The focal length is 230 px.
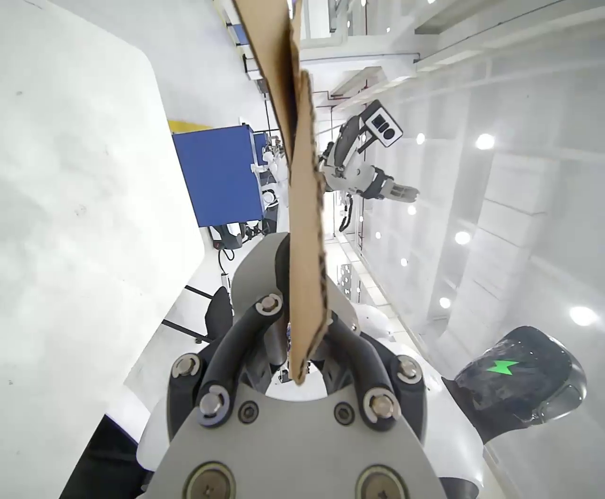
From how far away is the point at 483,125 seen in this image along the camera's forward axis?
3821 mm

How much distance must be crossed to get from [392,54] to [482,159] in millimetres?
3330

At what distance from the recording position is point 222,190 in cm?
157.0

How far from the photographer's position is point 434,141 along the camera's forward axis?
4.850m

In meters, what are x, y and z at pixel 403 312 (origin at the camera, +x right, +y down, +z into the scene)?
(3.085, 1.593, 6.321)

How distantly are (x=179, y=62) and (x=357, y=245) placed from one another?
7004 mm

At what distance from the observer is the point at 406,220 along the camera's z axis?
595.0cm

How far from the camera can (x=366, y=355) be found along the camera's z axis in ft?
0.242

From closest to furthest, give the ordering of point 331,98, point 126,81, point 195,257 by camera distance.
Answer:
point 126,81 < point 195,257 < point 331,98

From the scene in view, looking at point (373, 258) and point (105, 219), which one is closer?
point (105, 219)

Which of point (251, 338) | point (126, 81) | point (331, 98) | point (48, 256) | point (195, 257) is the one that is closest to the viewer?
point (251, 338)

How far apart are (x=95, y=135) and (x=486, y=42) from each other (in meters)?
5.652

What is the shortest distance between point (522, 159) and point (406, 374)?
500.6 centimetres

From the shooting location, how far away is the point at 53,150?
0.295 meters

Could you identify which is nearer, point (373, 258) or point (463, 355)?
point (463, 355)

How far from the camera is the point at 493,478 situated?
126.71 inches

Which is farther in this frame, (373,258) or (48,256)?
(373,258)

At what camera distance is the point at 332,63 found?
5247mm

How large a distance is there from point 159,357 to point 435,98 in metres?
6.576

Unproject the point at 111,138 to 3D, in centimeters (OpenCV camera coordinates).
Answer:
(-35.1, -22.5, 41.2)

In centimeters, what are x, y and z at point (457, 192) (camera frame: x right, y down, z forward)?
(329.9, -129.0, 445.9)

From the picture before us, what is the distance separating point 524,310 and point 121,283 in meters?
5.276

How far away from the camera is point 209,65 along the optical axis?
10.529 ft
